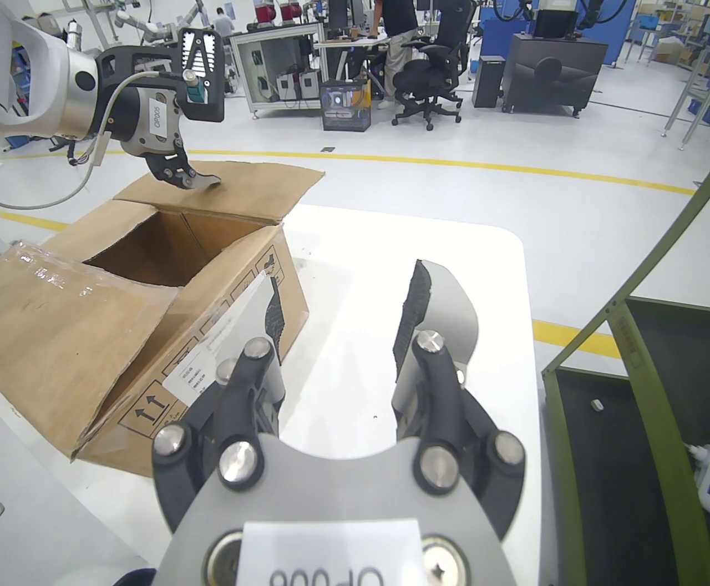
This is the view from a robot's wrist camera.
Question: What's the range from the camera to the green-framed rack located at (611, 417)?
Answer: 2.2 feet

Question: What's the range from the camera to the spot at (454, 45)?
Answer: 7.4 feet

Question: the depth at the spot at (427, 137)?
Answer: 7.9 feet

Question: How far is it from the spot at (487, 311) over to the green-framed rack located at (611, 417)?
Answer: 2.2 feet

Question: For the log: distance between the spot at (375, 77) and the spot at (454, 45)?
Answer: 2.9 feet

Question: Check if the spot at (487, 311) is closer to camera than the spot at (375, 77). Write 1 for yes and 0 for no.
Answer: 1

